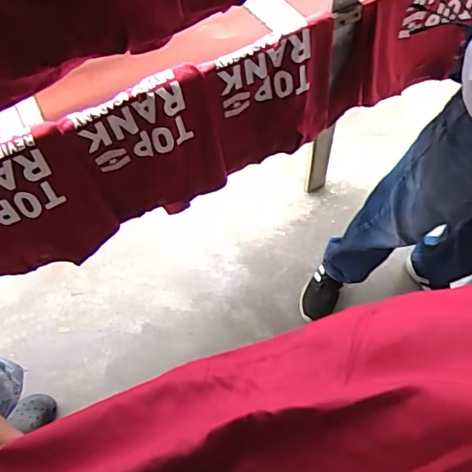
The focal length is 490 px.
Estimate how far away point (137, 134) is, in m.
1.097
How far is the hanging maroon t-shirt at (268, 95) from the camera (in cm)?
117.7
